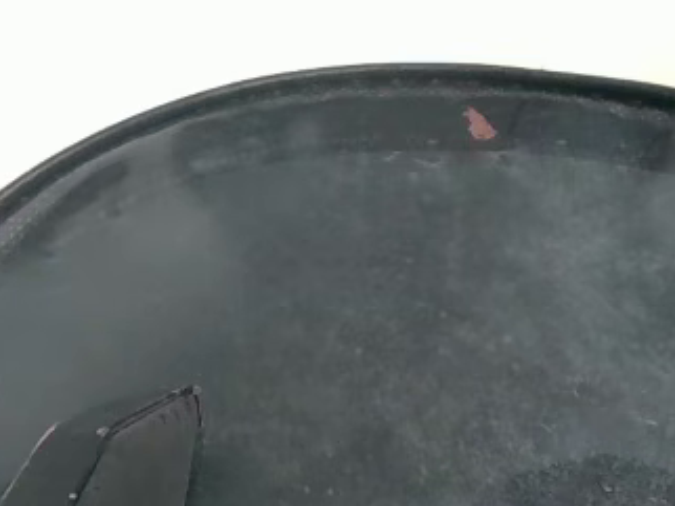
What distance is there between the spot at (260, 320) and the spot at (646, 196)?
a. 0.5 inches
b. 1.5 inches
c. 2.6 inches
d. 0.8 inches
c
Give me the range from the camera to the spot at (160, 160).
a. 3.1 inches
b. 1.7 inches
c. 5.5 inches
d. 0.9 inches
c
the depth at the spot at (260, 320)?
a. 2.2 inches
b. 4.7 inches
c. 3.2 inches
b
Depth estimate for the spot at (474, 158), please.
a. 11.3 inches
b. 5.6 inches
b
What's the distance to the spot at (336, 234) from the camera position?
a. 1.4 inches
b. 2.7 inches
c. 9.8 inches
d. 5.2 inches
d
